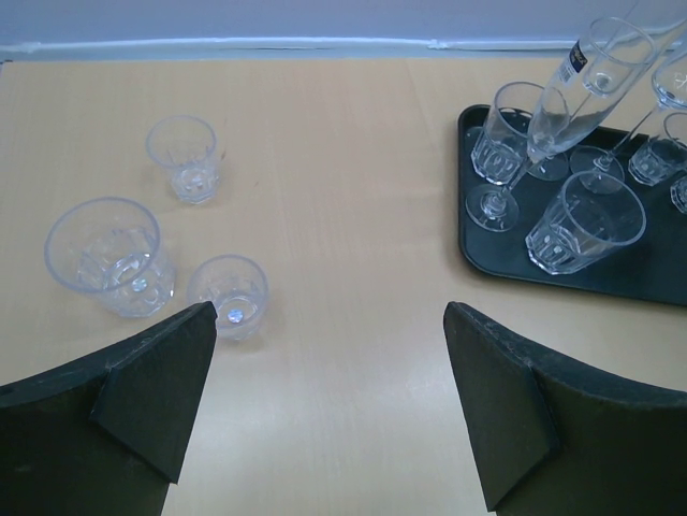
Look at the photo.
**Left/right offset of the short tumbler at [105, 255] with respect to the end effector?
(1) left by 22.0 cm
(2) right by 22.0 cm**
1

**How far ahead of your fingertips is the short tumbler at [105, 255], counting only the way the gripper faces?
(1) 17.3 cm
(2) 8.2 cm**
1

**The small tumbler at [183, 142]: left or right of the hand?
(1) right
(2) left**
2

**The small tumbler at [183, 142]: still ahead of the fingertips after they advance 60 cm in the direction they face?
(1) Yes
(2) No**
2

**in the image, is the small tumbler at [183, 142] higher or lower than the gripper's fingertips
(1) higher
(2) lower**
1

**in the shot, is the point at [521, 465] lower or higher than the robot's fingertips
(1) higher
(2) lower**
2

